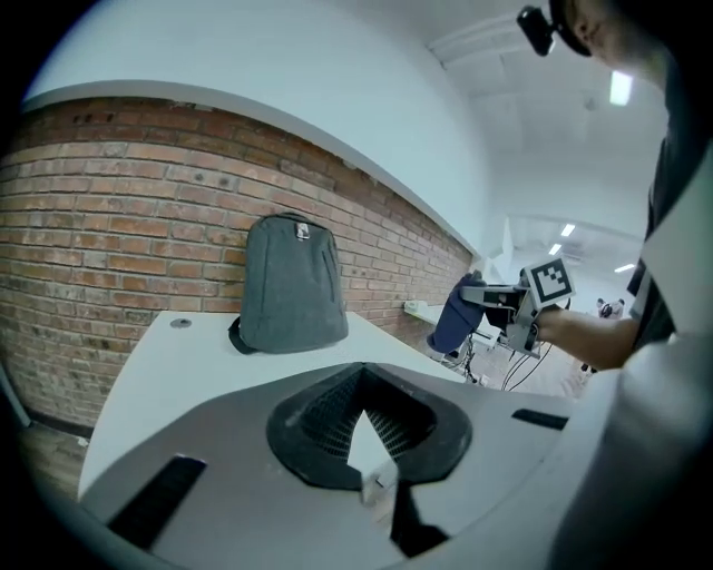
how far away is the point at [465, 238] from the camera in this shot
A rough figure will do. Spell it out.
One hundred twenty-nine centimetres.
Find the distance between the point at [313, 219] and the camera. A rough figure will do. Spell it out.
Sixty-three centimetres.
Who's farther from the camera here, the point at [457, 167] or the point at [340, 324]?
The point at [457, 167].
